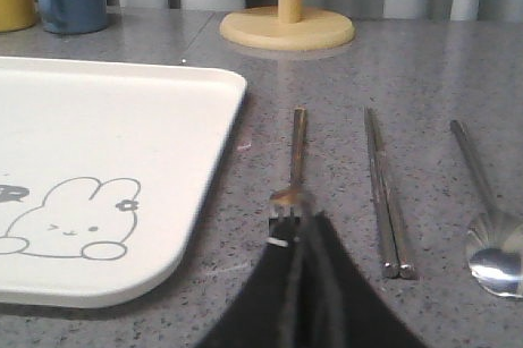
The along-axis distance from the fingertips to the tray at (72, 145) works out to 22 centimeters.
The fork at (295, 160) is located 23 centimeters from the end effector's fingertips.
The arm's lateral step to align the jaws with the tray at (72, 145) is 14 centimeters left.
The spoon at (496, 230) lies to the gripper's right.
